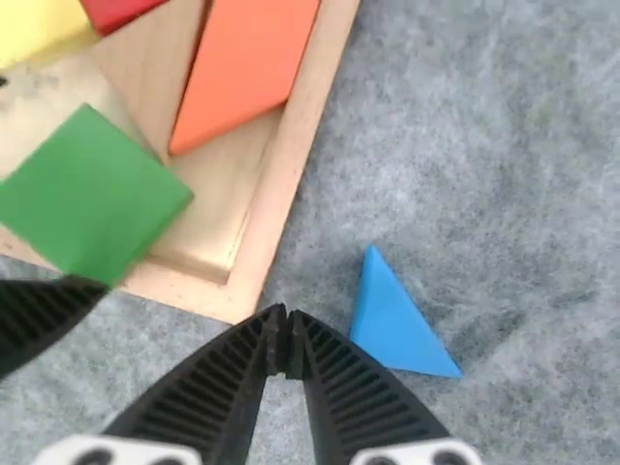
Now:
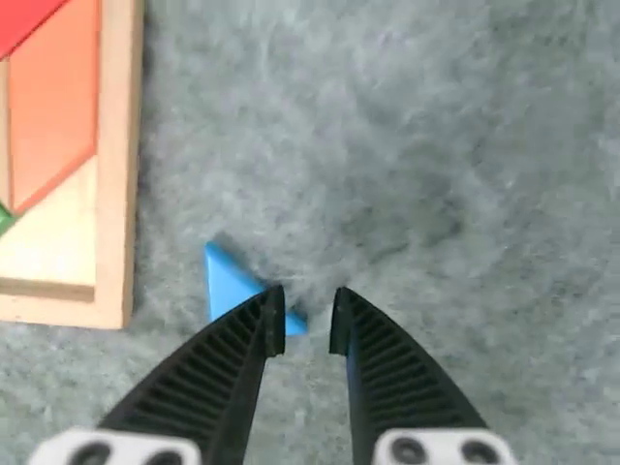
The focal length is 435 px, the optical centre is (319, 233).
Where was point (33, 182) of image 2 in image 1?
[202, 126]
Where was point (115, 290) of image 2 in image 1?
[256, 277]
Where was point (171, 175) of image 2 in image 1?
[346, 158]
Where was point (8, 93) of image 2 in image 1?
[204, 15]
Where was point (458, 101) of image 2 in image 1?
out of view
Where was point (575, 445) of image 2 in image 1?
out of view
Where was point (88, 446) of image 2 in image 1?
on the gripper
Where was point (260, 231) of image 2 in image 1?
[427, 243]
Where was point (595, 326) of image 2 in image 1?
out of view
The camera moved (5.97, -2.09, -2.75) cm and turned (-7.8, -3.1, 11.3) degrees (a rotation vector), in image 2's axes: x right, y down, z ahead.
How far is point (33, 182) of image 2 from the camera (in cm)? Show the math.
In image 1: (202, 126)
Lens distortion: small
Without the rotation = (202, 126) rotated by (7.8, 3.1, -11.3) degrees = (198, 87)
Shift in x = 198 - 33 = 165 px
Pixels from centre = 198 - 319 = -121 px
Depth = (focal length × move right - pixels from centre × move ahead) / shift = (435 × 5.97 - (-121) × (-2.75)) / 165 = (2596.95 - 332.75) / 165 = 2264.2 / 165 = 13.7 cm
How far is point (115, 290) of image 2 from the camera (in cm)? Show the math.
In image 1: (256, 277)
Lens distortion: small
Without the rotation = (256, 277) rotated by (7.8, 3.1, -11.3) degrees = (284, 227)
Shift in x = 284 - 115 = 169 px
Pixels from centre = 284 - 319 = -35 px
Depth = (focal length × move right - pixels from centre × move ahead) / shift = (435 × 5.97 - (-35) × (-2.75)) / 169 = (2596.95 - 96.25) / 169 = 2500.7 / 169 = 14.8 cm
